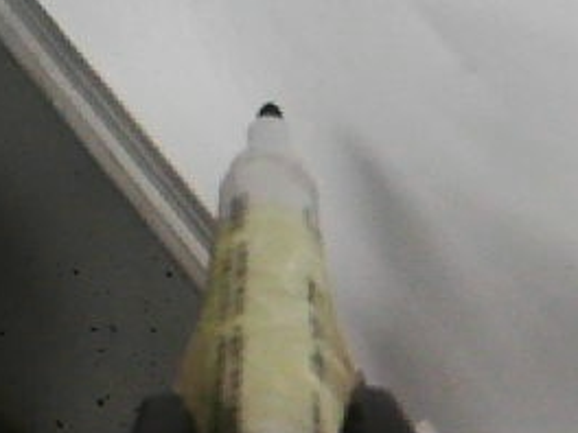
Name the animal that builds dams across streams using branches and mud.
Beaver

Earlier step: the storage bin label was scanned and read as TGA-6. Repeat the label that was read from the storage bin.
TGA-6

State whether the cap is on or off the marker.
Off

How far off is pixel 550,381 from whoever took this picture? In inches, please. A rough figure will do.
9 inches

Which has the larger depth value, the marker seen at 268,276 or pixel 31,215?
pixel 31,215

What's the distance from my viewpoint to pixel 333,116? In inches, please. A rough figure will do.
10 inches

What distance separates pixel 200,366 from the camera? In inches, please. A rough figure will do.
5 inches

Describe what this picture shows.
A marker with a dark tip and a yellowish label is held between dark gripper fingers, in front of a white surface with a dark speckled area to the left.

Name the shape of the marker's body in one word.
Cylindrical

